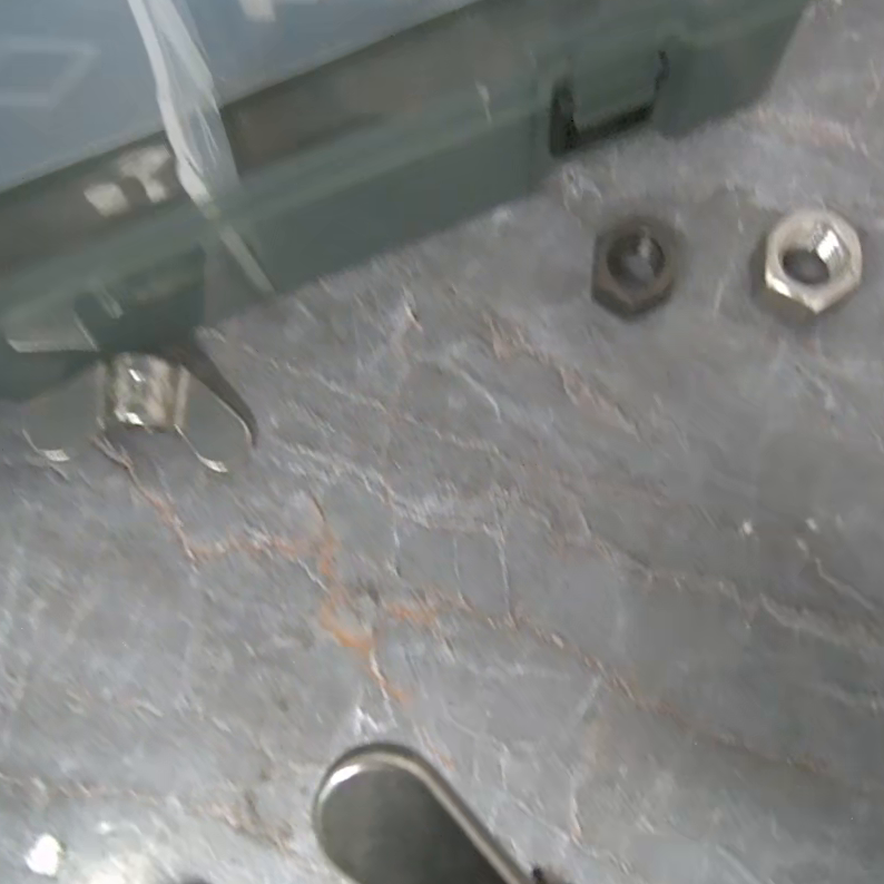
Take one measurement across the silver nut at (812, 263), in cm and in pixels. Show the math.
True size: about 2.7 cm
Endpoints: (812, 209), (812, 320)
Size in the image = 320 - 209 = 111 px
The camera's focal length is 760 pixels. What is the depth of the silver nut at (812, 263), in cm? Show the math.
Distance = focal length * true size / size in the image = 760 * 2.7 / 111 = 18.5 cm
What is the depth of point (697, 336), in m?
0.20
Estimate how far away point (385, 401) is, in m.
0.20
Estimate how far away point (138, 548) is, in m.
0.20
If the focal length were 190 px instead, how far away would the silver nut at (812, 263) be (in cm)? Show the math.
Distance = focal length * true size / size in the image = 190 * 2.7 / 111 = 4.6 cm
